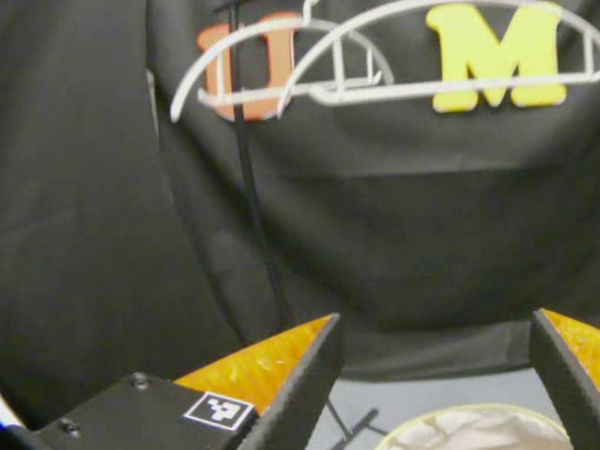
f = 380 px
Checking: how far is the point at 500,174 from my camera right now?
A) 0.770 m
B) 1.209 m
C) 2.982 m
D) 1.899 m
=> A
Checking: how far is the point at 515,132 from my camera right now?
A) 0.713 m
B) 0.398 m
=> A
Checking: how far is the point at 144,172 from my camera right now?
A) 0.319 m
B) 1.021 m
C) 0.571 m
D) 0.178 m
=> B
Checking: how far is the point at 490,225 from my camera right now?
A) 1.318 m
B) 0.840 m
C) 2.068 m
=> B
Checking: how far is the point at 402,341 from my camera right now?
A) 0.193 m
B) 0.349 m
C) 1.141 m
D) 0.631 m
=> C
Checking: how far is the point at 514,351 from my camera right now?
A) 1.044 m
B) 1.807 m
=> A
